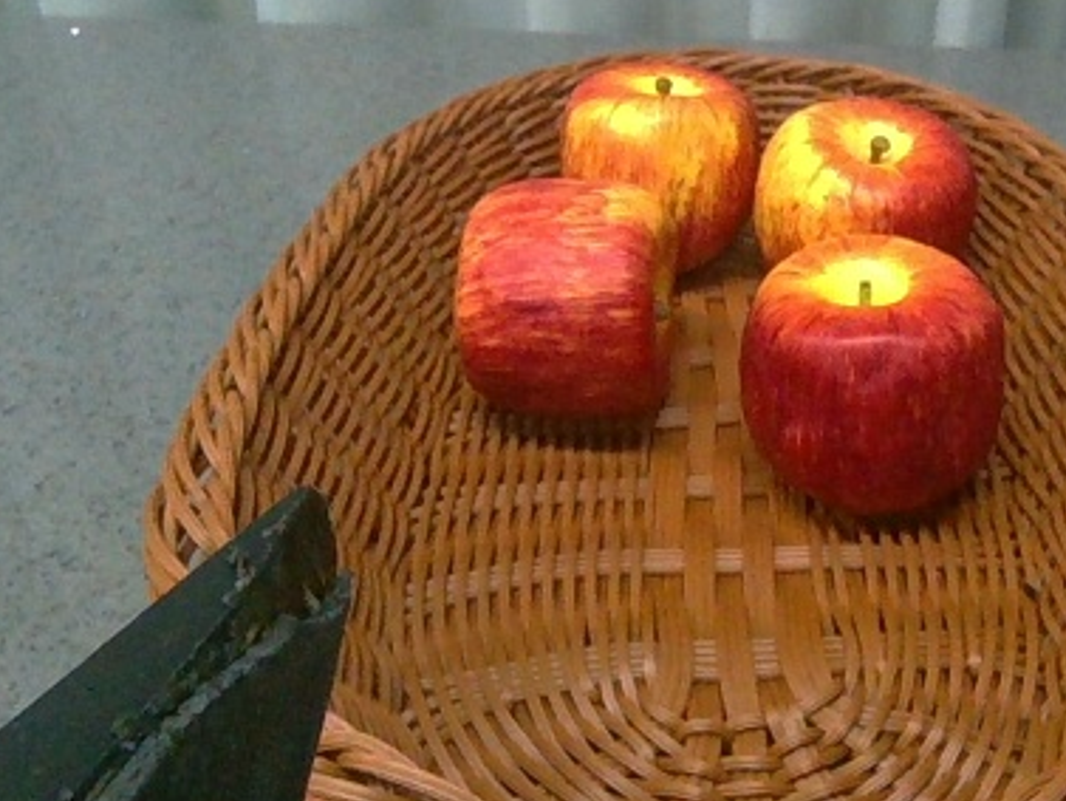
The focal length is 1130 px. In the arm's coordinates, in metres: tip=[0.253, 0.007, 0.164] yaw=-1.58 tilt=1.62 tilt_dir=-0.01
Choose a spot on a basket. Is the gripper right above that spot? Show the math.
Basket: at (487, 759)
Where the gripper would land: below the image
Error right in the image ≈ -0.046 m
Error up in the image ≈ 0.079 m
Image right, in the arm's axes = (cos(yaw), sin(yaw)) = (cos(-1.58), sin(-1.58)) = (-0.009, -1.000)
Image up, in the arm's axes = (-sin(yaw), cos(yaw)) = (1.000, -0.009)
Move = error right × image right + error up × image up = -0.046 × (-0.009, -1.000) + 0.079 × (1.000, -0.009) = (0.079, 0.045) m
Target = tip + move = (0.253, 0.007) + (0.079, 0.045) = (0.332, 0.052) m
Length of the move = √(0.079² + 0.045²) = 0.091 m
Lined up (within 0.02 m)? 0.091 ≥ 0.02, so no
